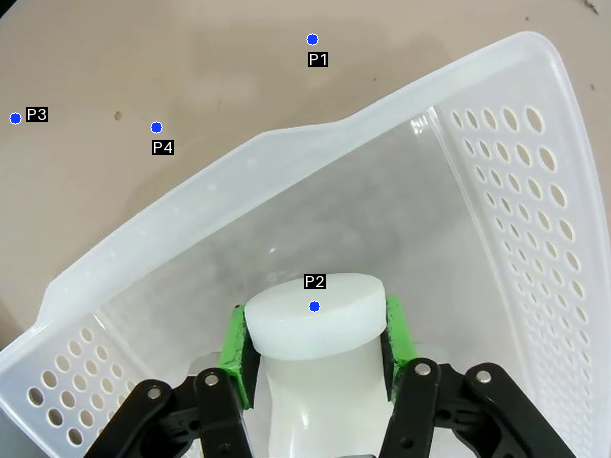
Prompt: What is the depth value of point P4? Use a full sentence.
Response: Point P4 lies at roughly 14.1 cm from the camera.

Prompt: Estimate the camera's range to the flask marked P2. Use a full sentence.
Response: The flask marked P2 has a depth from the camera of 12.7 cm.

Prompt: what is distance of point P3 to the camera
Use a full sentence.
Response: Seen from the camera, point P3 lies at a depth of 13.4 cm.

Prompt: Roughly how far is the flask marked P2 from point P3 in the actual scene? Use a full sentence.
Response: The flask marked P2 and point P3 sit about 16.5 cm from each other.

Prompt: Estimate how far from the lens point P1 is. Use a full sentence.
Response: The distance from the camera to point P1 is 13.3 cm.

